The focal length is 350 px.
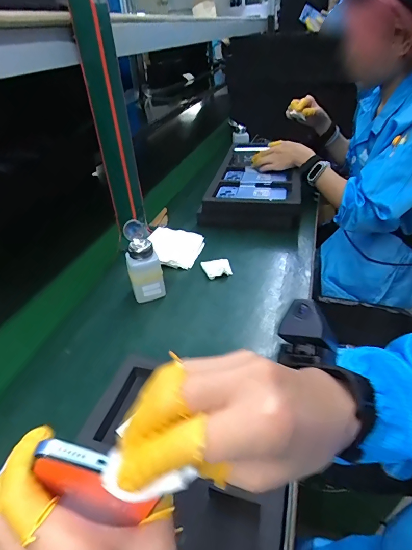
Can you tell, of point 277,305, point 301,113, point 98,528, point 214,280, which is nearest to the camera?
point 98,528

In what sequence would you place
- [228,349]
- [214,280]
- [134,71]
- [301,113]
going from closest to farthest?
[228,349]
[214,280]
[301,113]
[134,71]

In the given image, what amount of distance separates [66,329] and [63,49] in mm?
427

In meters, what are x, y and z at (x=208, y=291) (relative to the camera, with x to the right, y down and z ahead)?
(0.005, 0.028, 0.615)

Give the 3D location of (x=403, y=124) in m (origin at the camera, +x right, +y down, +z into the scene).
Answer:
(0.379, -0.288, 0.667)

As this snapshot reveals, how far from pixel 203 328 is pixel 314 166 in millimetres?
518

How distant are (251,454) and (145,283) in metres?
0.43

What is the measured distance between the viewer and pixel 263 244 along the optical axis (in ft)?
2.44

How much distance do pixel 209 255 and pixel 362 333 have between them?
0.39m

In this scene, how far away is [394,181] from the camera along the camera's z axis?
2.297 feet

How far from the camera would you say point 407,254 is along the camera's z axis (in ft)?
2.75

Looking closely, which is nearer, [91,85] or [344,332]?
[91,85]

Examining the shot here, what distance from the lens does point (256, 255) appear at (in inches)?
27.87

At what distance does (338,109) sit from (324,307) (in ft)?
1.98

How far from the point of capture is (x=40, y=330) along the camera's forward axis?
22.86 inches

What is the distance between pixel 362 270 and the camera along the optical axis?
86.9cm

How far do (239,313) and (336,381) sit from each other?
33.5 cm

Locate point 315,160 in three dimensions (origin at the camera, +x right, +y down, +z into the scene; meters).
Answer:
(0.264, -0.274, 0.835)

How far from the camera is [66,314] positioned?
0.61 meters

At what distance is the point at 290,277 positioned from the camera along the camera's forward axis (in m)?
0.63

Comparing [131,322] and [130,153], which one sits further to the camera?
[130,153]

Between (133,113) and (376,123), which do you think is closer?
(376,123)

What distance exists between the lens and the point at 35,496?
0.19m
